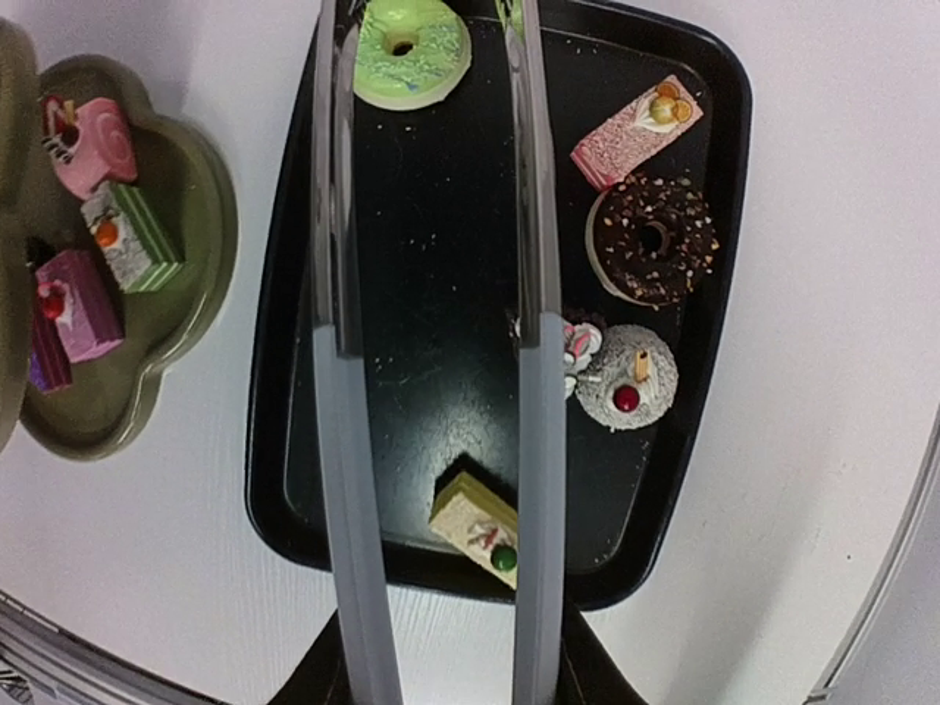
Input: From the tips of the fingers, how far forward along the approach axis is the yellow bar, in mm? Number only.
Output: 122
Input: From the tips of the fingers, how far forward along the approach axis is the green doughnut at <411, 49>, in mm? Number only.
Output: 219
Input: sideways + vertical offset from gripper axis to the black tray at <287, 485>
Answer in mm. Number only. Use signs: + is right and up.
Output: -102, -112
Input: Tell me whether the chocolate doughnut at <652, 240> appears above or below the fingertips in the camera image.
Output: Above.
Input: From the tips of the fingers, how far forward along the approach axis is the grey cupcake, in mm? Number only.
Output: 148
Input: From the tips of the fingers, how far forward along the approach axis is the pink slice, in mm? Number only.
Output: 182
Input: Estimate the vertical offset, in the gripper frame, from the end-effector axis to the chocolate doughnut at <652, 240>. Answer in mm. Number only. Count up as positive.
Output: 31
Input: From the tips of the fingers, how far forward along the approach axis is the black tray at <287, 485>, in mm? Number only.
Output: 163
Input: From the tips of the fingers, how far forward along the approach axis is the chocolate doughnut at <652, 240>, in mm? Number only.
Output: 187
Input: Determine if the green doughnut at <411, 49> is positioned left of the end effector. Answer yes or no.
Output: Yes.
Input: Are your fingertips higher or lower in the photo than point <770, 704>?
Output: Higher.
